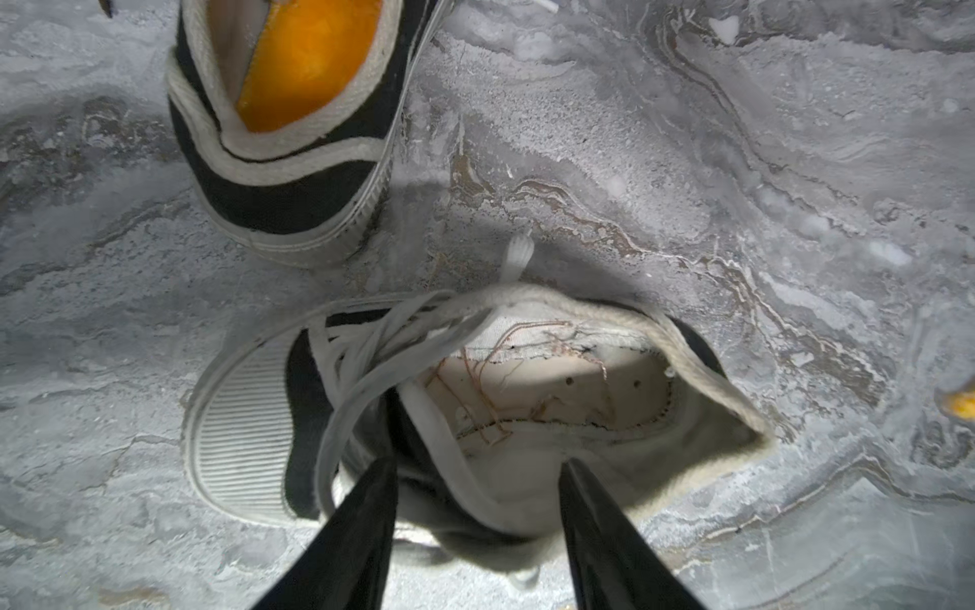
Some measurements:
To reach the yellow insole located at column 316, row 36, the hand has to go left.
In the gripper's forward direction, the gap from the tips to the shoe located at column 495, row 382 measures 8.0 centimeters.
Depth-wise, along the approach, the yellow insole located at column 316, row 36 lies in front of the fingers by 11.8 centimeters.
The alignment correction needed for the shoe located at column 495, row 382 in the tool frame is 0.9 centimeters right and 3.7 centimeters down.
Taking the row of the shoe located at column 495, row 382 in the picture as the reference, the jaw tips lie below it.
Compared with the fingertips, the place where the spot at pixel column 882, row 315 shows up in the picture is higher.
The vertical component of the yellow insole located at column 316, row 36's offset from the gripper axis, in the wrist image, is 11.3 centimeters up.
